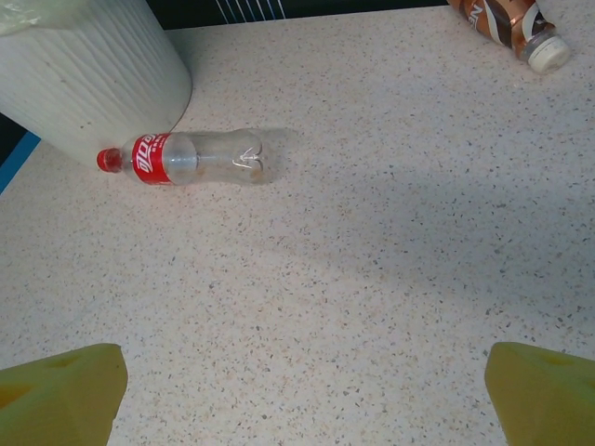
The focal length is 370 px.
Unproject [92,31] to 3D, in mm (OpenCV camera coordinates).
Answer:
(-215, -204, 375)

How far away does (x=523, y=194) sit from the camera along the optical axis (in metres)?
0.315

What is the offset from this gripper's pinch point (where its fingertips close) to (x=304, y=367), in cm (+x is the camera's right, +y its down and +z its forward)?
(0.3, 8.4, 21.3)

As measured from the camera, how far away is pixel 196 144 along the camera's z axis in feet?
1.291

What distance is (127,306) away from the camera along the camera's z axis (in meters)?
0.394

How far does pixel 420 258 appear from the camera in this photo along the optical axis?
1.044 ft

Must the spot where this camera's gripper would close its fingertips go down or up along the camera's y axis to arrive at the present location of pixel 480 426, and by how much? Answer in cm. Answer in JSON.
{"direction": "down", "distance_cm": 10.4}

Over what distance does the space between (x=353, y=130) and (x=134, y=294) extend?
0.998 ft

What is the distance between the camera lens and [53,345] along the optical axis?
1.316 feet

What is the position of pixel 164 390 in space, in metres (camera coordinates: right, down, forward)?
(-0.125, 0.152, 0.335)

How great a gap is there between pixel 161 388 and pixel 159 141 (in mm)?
259

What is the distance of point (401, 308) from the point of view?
0.304 m

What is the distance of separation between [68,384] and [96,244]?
1.433ft

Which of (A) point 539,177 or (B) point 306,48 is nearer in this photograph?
(A) point 539,177

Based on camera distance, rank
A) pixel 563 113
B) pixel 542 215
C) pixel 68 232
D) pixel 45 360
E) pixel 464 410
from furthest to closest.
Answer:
pixel 68 232 → pixel 563 113 → pixel 542 215 → pixel 464 410 → pixel 45 360

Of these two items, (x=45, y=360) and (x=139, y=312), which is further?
(x=139, y=312)

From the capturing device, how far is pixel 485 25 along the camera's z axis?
38.2 centimetres

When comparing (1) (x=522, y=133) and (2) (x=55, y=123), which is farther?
(2) (x=55, y=123)

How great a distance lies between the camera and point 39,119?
425 millimetres

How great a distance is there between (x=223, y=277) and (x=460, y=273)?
0.224 metres

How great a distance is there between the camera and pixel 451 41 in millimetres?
426

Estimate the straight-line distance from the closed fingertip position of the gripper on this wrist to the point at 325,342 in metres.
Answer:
0.227

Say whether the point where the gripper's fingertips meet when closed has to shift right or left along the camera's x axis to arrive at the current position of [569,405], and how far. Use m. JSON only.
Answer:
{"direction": "right", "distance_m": 0.049}

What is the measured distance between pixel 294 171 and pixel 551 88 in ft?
0.887

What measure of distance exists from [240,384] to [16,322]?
1.032 feet

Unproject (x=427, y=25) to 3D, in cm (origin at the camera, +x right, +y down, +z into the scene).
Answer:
(16.0, -25.2, 45.0)

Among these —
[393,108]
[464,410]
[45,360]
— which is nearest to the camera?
[45,360]
